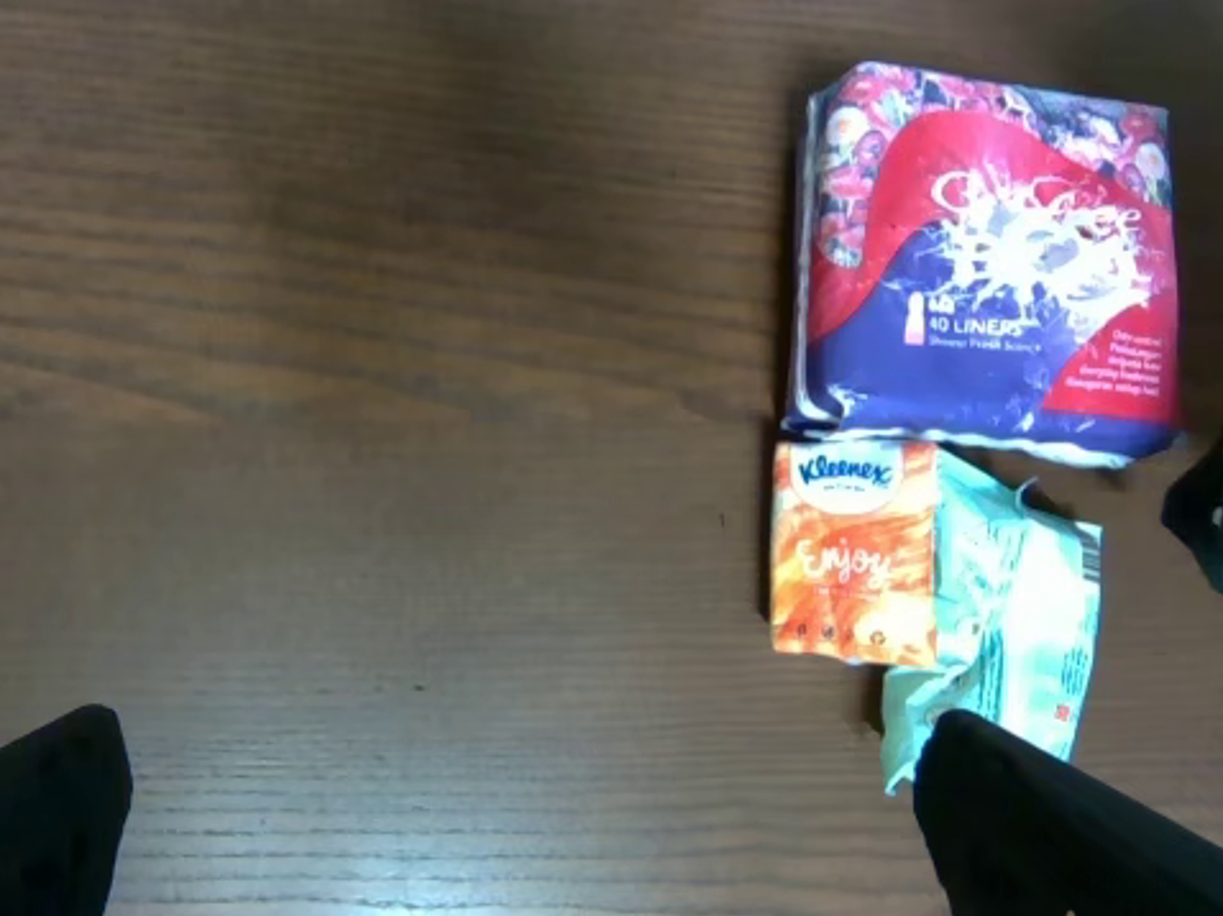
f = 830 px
Question: Left or right: which direction should I push the purple liner pack to widen its gap from the photo's centre line?
A. right
B. left
Answer: A.

Question: After the wrist spins the camera 360 degrees about its viewing axis, where does the purple liner pack appear, left or right?
A. left
B. right
Answer: B.

